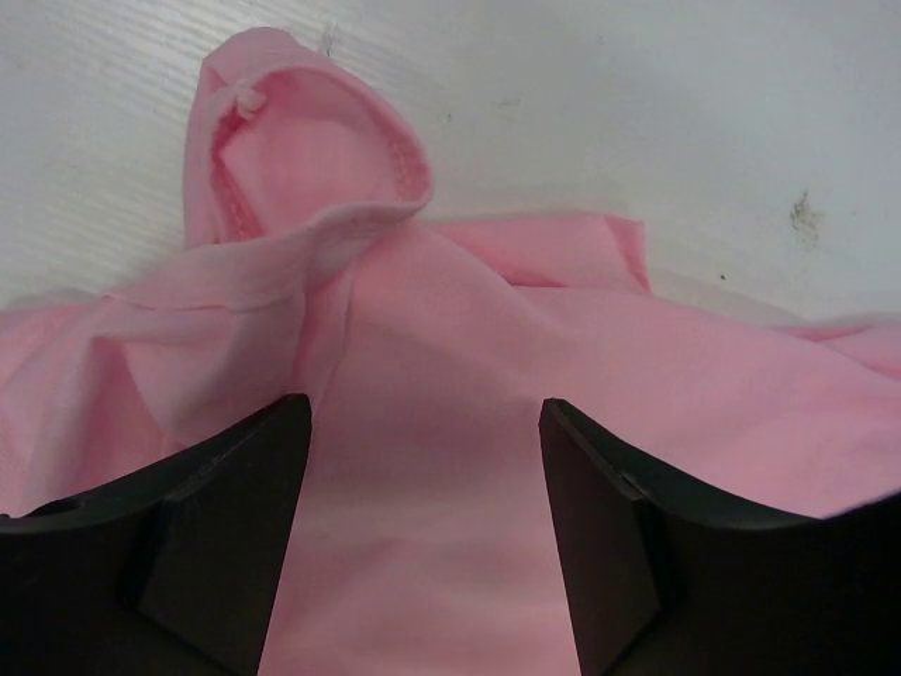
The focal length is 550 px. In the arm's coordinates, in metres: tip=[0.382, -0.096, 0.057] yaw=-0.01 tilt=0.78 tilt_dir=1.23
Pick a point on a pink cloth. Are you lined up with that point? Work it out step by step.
Pink cloth: at (427, 338)
Going straight down, the gripper lands at: (408, 394)
Error right in the image ≈ 0.006 m
Error up in the image ≈ 0.017 m
Image right, in the arm's axes = (cos(yaw), sin(yaw)) = (cos(-0.01), sin(-0.01)) = (1.000, -0.010)
Image up, in the arm's axes = (-sin(yaw), cos(yaw)) = (0.010, 1.000)
Move = error right × image right + error up × image up = 0.006 × (1.000, -0.010) + 0.017 × (0.010, 1.000) = (0.006, 0.017) m
New position = tip + move = (0.382, -0.096) + (0.006, 0.017) = (0.388, -0.079) m
Distance to move = √(0.006² + 0.017²) = 0.018 m
Lined up (within 0.02 m)? 0.018 < 0.02, so yes
